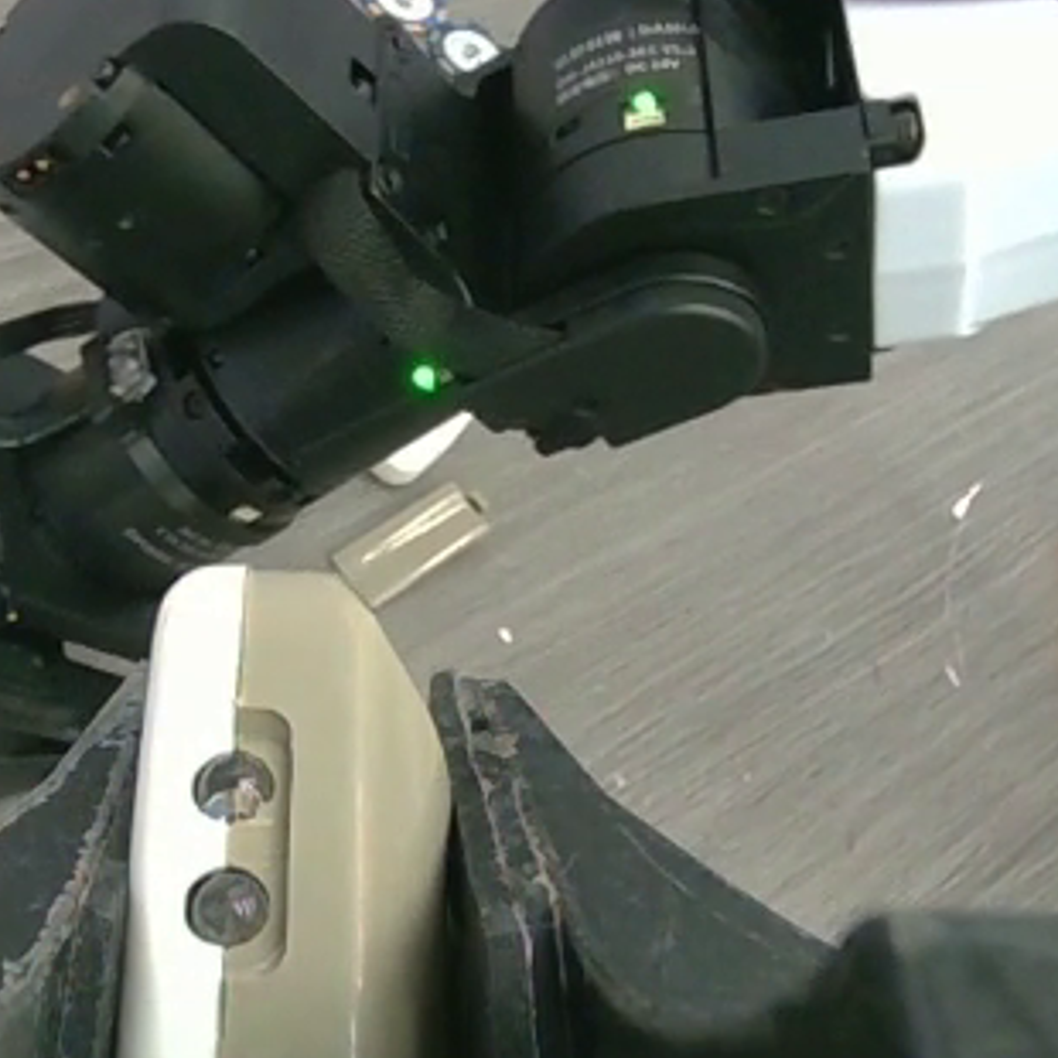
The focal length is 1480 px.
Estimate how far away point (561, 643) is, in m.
0.514
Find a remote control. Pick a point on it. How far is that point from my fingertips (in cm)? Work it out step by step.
Where the fingertips would meet: pixel (326, 694), depth: about 14.9 cm
Remote control: pixel (281, 1022), depth: about 8.6 cm
Ahead = object depth - fingertip depth = 8.6 - 14.9 = -6.3 cm
Right of the fingertips: about -0.1 cm
Down from the fingertips: about 1.1 cm
Distance = sqrt(ahead^2 + right^2 + down^2) = sqrt((-6.3)^2 + (-0.1)^2 + 1.1^2) = 6.4 cm
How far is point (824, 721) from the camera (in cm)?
53.4
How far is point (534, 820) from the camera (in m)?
0.099
